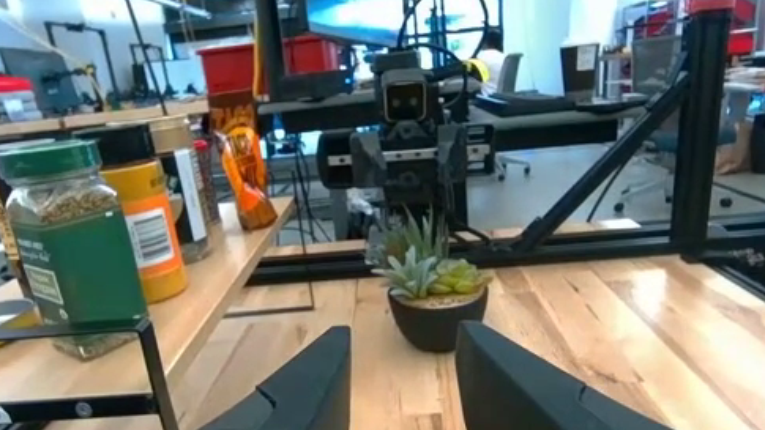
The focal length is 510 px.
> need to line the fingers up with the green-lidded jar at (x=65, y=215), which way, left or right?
left
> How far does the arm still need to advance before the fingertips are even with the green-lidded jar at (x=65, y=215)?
roughly 13.7 centimeters
